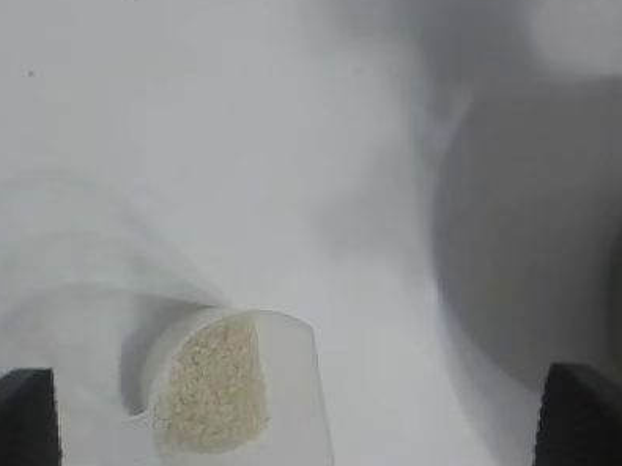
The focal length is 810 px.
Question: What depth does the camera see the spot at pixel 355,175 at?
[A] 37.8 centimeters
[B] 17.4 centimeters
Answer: A

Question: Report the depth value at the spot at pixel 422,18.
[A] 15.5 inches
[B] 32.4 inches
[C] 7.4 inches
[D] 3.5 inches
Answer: A

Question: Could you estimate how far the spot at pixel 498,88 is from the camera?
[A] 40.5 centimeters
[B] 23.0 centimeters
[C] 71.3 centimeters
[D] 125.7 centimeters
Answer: A

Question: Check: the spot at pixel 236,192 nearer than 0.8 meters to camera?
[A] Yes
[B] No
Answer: A

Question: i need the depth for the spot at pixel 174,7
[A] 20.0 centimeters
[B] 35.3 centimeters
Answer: B

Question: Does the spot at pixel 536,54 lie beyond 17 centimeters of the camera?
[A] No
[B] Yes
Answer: B

